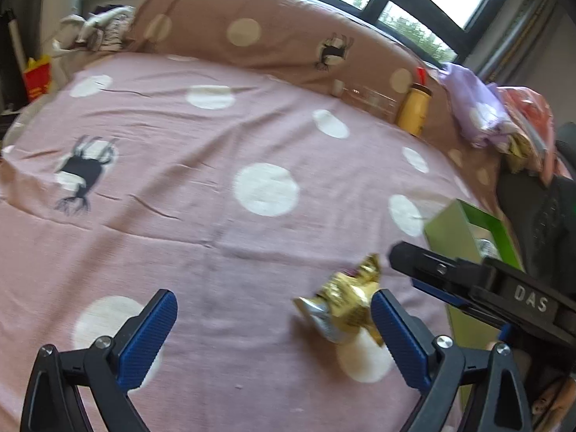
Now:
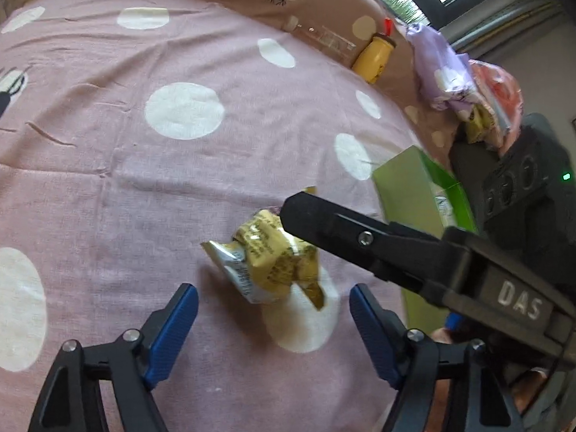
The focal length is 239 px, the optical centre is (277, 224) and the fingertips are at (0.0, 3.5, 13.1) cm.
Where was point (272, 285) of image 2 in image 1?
[349, 328]
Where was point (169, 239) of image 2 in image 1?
[266, 296]
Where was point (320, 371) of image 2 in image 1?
[380, 397]
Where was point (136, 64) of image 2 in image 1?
[218, 146]
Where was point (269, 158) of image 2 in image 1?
[338, 227]
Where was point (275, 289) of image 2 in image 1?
[351, 331]
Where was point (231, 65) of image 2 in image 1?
[296, 143]
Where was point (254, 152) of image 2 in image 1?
[326, 223]
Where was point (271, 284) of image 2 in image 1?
[349, 327]
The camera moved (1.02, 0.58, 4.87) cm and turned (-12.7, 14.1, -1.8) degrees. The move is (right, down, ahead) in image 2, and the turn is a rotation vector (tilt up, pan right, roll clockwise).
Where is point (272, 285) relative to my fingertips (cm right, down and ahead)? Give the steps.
Same point in image 1: (349, 328)
Lens distortion: too large to triangulate
Depth by eye ≈ 11.6 cm
Right of the camera = (x - centre x) · depth / focal length = (272 - 277) · 11.6 / 239 = -0.2 cm
Down from the camera = (y - centre y) · depth / focal length = (285 - 224) · 11.6 / 239 = 3.0 cm
Offset = (right, down, depth) - fingertips = (-0.2, 3.0, 11.6) - (0.0, 3.5, 13.1) = (-0.2, -0.5, -1.5) cm
Would closing now pinch that exact spot? yes
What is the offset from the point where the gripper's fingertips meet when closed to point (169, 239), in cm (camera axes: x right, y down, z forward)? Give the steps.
Same point in image 1: (266, 296)
Lens distortion: too large to triangulate
Depth by eye ≈ 13.4 cm
Right of the camera ≈ -6.5 cm
Down from the camera ≈ 0.9 cm
Offset = (right, down, depth) - fingertips = (-6.5, 0.9, 13.4) - (0.0, 3.5, 13.1) = (-6.5, -2.6, 0.3) cm
Would closing now pinch that exact spot? no
